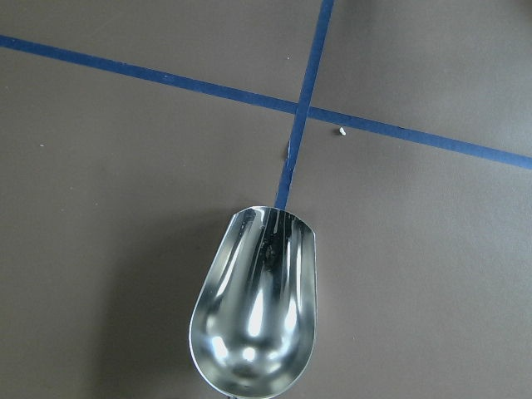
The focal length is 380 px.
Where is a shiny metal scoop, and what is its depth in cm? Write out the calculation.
Pixel: (252, 332)
Endpoints: (204, 285), (315, 322)
Span in the image = √((315 - 204)² + (322 - 285)²) = 117 px
True span ≈ 9.6 cm
Distance = focal length × true span / span in the image = 380 × 9.6 / 117 = 31.2 cm
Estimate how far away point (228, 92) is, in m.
0.339
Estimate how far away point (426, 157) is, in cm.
34.2
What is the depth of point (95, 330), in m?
0.334
